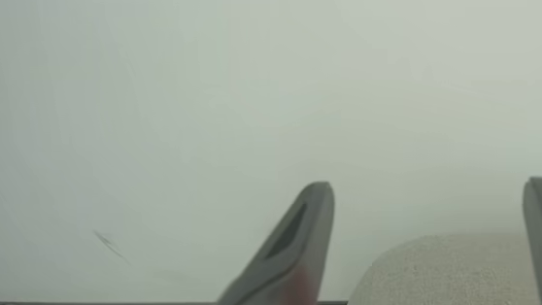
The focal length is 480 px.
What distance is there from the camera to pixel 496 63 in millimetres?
626

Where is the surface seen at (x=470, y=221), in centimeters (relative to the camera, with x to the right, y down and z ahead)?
(32.5, 11.5, 74.3)

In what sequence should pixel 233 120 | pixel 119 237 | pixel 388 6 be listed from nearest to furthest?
pixel 388 6 → pixel 233 120 → pixel 119 237

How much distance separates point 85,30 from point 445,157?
534 mm

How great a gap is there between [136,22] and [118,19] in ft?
0.077

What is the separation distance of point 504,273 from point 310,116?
388 mm

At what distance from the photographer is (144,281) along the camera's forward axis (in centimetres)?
92.6

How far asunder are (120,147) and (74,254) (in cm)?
24.3

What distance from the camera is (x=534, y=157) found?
26.41 inches

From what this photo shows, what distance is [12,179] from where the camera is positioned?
0.878 meters

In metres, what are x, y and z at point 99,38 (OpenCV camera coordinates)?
(-0.224, -0.154, 0.741)

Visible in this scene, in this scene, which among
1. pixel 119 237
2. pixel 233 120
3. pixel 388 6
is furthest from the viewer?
pixel 119 237

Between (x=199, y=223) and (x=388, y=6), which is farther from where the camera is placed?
(x=199, y=223)

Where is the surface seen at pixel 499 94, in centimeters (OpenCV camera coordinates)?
(32.4, -8.6, 64.3)

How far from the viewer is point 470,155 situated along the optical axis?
0.693 meters

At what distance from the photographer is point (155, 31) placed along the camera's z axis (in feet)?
2.355

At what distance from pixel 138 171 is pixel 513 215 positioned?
0.602 metres

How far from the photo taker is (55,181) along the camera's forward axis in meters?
0.863

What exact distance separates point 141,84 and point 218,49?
0.417 feet

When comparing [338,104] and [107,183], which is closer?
[338,104]

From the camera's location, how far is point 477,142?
0.682 m

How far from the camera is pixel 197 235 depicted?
2.812 feet
